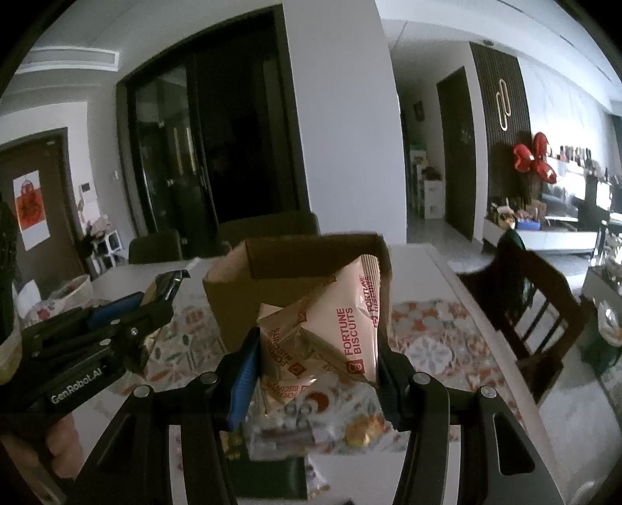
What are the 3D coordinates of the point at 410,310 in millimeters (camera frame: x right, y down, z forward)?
(175, 80, 410)

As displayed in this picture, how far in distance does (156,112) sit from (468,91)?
3036 millimetres

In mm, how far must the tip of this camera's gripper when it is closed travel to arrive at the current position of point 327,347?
40

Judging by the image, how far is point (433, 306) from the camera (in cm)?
40.8

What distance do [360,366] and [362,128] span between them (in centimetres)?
141.1

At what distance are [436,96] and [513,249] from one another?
3353 mm

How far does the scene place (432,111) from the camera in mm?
2730

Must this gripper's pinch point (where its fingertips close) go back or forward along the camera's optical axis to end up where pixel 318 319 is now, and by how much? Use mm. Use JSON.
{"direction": "back", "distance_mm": 34}

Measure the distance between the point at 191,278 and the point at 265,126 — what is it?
1.22m

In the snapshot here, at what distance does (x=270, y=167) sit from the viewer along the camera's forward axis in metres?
1.51

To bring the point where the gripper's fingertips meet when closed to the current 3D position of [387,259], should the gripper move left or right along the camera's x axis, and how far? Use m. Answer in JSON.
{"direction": "right", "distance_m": 0.086}

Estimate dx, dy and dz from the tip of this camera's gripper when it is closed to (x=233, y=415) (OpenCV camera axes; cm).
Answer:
(-2.6, 0.9, -6.9)

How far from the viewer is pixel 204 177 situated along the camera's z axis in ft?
4.95

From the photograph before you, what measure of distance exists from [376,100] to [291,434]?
4.909ft

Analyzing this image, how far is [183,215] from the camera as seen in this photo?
5.533 ft

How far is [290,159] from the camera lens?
56.99 inches

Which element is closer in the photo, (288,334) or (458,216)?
(288,334)

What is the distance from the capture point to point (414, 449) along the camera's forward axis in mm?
44

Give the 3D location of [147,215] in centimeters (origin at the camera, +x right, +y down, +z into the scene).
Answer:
(-144.7, -45.2, 167.8)

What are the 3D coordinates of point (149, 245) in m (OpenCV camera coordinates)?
(-0.719, -0.095, 0.864)

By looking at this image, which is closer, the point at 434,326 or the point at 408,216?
the point at 434,326

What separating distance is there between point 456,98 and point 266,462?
3.38 meters

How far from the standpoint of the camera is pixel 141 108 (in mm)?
1263

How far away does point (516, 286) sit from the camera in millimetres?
450

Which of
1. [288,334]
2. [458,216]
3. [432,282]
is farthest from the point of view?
[458,216]

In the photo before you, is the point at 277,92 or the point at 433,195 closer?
the point at 277,92

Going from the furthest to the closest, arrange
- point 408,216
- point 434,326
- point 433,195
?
point 408,216 > point 433,195 > point 434,326
